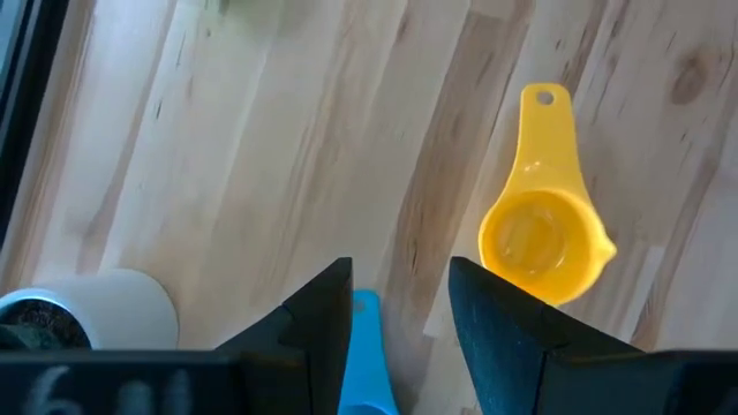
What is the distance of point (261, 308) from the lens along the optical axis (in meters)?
0.290

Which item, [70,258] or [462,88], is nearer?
[462,88]

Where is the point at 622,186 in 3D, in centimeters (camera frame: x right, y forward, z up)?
(17.0, 25.0, 1.7)

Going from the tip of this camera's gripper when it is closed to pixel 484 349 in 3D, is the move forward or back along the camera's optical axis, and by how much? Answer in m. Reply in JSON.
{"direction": "back", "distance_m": 0.028}

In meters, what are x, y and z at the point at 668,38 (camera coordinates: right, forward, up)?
(0.197, 0.245, 0.115)

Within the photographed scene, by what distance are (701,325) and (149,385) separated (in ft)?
1.060

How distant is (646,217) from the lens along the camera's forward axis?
248 mm

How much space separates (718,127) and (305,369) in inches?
12.24

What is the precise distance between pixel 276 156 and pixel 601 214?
23.6 cm

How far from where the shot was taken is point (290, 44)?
283 mm

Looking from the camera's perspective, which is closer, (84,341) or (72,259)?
(84,341)

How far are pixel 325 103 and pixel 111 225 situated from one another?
20.6 centimetres

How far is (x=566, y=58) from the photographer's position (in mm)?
255

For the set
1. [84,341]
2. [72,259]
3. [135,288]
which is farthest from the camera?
[72,259]

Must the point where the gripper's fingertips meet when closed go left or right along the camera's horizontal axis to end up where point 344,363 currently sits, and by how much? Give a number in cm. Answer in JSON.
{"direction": "left", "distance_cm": 1.7}

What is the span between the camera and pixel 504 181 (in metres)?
0.262

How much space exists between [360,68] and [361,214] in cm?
10.8

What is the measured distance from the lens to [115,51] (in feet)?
0.998

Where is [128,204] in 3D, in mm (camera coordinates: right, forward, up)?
(-200, 305, 5)

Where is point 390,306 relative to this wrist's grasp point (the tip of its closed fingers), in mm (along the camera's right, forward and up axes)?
(4, 165, -51)

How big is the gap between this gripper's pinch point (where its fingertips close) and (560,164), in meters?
0.157

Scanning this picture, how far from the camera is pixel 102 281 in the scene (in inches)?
10.64

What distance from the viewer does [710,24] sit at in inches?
9.50

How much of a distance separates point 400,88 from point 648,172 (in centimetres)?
17.8

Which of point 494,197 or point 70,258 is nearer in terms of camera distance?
point 494,197

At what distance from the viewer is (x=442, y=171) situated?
0.268 metres

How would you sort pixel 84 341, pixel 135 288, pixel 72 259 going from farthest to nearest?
pixel 72 259 → pixel 135 288 → pixel 84 341
